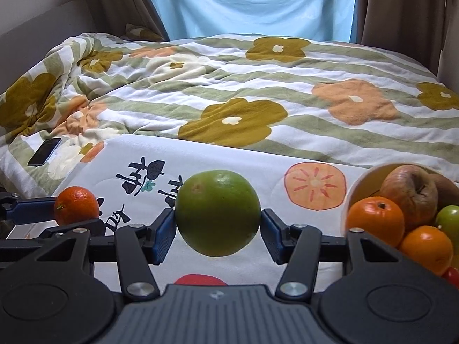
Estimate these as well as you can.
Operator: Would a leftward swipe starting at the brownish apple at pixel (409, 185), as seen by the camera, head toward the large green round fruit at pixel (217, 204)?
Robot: yes
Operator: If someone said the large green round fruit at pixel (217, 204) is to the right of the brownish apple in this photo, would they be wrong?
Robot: yes
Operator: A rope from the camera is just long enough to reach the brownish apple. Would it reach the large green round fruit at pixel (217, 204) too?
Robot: yes
